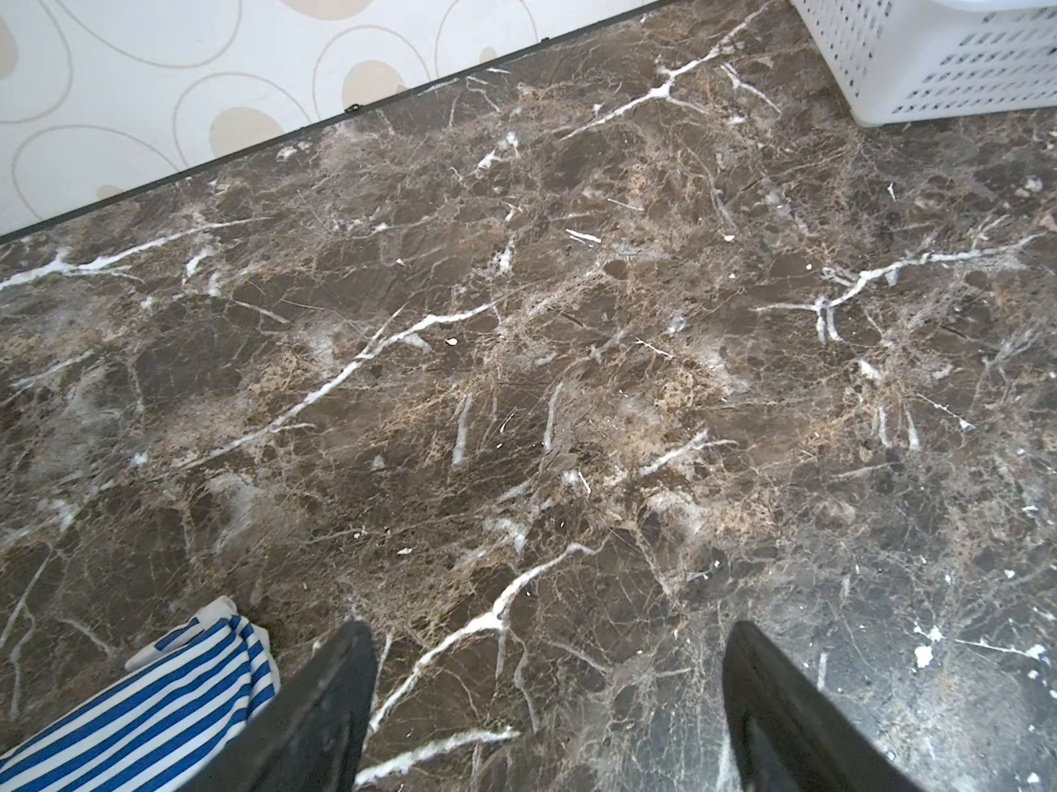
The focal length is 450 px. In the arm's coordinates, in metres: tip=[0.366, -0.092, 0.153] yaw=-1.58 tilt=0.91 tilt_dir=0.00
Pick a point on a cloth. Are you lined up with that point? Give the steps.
Cloth: at (151, 729)
Where the gripper would land if it went straight down: (552, 629)
Error right in the image ≈ -0.172 m
Error up in the image ≈ -0.036 m
Image right, in the arm's axes = (cos(yaw), sin(yaw)) = (cos(-1.58), sin(-1.58)) = (-0.009, -1.000)
Image up, in the arm's axes = (-sin(yaw), cos(yaw)) = (1.000, -0.009)
Move = error right × image right + error up × image up = -0.172 × (-0.009, -1.000) + (-0.036) × (1.000, -0.009) = (-0.034, 0.172) m
New position = tip + move = (0.366, -0.092) + (-0.034, 0.172) = (0.332, 0.080) m
Length of the move = √((-0.034)² + 0.172²) = 0.175 m
Lined up (within 0.02 m)? 0.175 ≥ 0.02, so no
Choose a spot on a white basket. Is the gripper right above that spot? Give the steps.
White basket: at (924, 54)
Where the gripper would land if it went straight down: (552, 629)
Error right in the image ≈ 0.253 m
Error up in the image ≈ 0.325 m
Image right, in the arm's axes = (cos(yaw), sin(yaw)) = (cos(-1.58), sin(-1.58)) = (-0.009, -1.000)
Image up, in the arm's axes = (-sin(yaw), cos(yaw)) = (1.000, -0.009)
Move = error right × image right + error up × image up = 0.253 × (-0.009, -1.000) + 0.325 × (1.000, -0.009) = (0.323, -0.256) m
New position = tip + move = (0.366, -0.092) + (0.323, -0.256) = (0.689, -0.348) m
Length of the move = √(0.323² + (-0.256)²) = 0.412 m
Lined up (within 0.02 m)? 0.412 ≥ 0.02, so no
